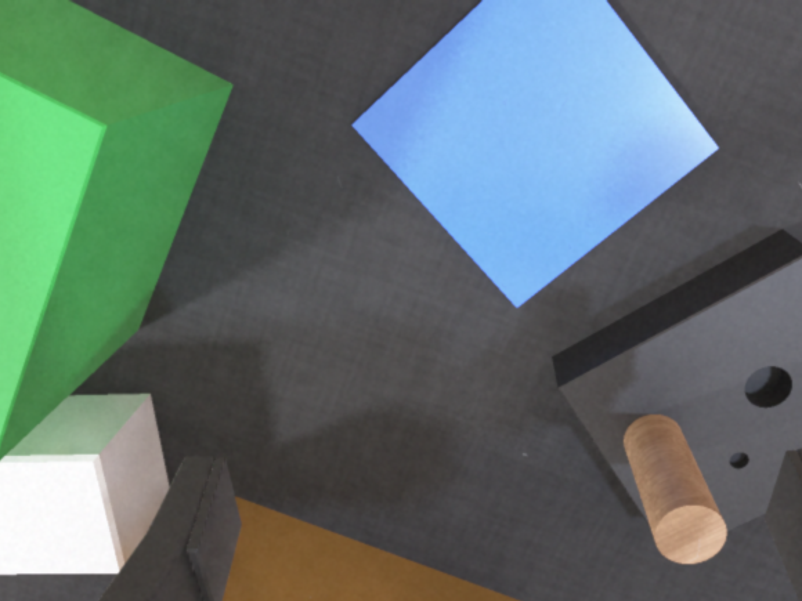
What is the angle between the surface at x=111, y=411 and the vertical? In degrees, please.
0°
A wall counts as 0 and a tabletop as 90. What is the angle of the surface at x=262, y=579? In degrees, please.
0°
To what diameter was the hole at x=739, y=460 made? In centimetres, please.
0.5 centimetres
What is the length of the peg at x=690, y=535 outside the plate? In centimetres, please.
4.3 centimetres
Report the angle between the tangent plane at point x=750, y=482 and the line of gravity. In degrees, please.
90°
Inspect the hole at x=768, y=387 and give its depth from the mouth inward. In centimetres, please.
0.8 centimetres
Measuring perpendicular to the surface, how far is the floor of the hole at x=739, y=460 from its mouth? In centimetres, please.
0.3 centimetres
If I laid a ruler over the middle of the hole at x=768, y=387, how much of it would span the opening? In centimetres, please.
1.2 centimetres
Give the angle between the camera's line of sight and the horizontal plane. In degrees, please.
69°
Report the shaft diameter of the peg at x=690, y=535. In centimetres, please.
1.6 centimetres
